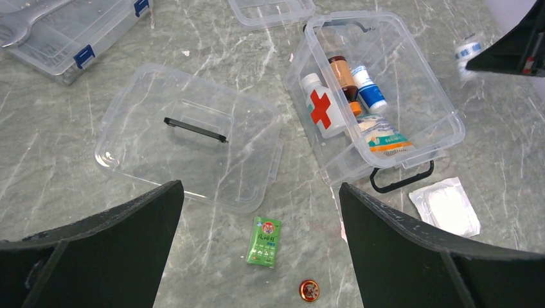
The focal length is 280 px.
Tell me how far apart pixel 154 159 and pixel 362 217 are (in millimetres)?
316

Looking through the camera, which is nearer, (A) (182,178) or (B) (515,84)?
(A) (182,178)

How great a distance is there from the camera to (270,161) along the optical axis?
40.6 centimetres

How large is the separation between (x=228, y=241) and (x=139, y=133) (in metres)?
0.186

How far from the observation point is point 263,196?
385 millimetres

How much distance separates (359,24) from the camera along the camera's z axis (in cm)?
40.4

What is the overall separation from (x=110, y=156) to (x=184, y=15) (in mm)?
265

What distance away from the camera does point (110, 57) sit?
398 millimetres

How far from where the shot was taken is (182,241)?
33.8cm

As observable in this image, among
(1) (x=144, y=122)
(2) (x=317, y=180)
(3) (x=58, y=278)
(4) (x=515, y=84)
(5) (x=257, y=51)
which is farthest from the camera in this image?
(4) (x=515, y=84)

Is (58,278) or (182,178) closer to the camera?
(58,278)

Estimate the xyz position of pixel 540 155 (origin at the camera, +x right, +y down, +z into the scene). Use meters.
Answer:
(0.556, 0.000, 0.567)

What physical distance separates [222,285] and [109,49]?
1.197 ft

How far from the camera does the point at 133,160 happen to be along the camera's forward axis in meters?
0.356

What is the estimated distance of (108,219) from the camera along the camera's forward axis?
0.092 metres

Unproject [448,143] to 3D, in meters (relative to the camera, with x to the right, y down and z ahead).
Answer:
(0.224, -0.016, 0.349)

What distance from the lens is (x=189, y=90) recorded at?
41.2 centimetres

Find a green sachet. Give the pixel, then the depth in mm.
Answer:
(264, 240), 345 mm
